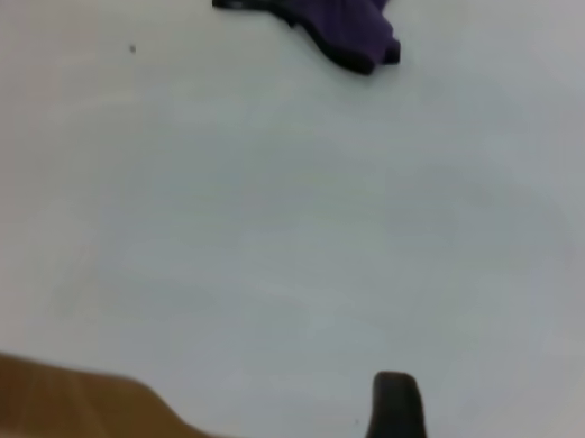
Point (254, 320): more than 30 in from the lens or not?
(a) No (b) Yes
a
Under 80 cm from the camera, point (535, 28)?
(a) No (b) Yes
b
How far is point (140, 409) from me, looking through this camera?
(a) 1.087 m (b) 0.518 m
b
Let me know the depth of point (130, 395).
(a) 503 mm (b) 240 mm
a
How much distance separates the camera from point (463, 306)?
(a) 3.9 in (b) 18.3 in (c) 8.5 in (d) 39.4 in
b
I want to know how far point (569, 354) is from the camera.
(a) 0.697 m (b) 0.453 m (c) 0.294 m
b
